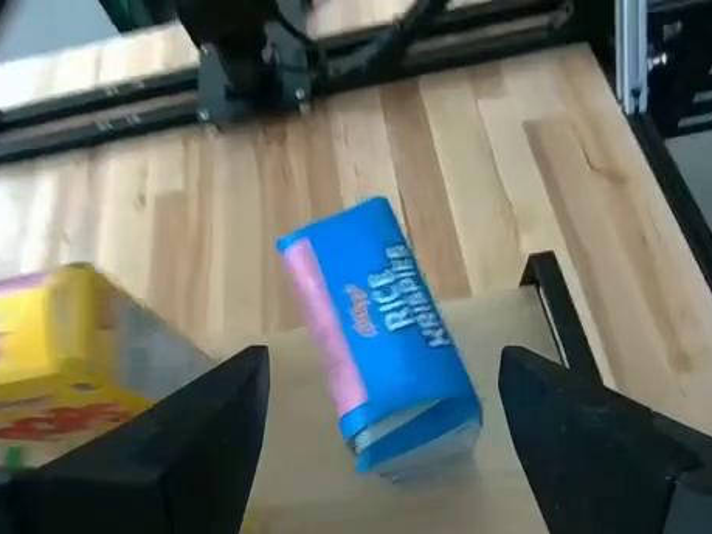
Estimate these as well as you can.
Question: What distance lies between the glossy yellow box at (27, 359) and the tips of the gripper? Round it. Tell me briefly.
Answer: About 0.12 m straight-line.

